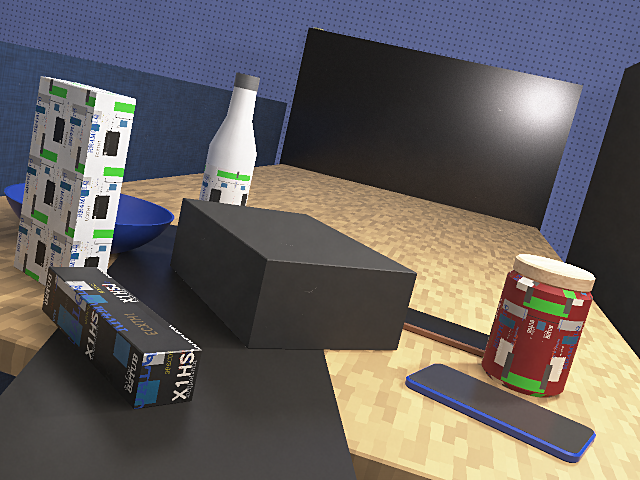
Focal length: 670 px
Depth check: is the box at [73, 177] in front of the phone at [446, 332] from the camera's point of view? True or false?
True
Is pixel [120, 256] further away from the camera than pixel [323, 310]? True or false?
True
I need to know: is the jar at [538, 325] over 45 cm from the camera? True or false?
True
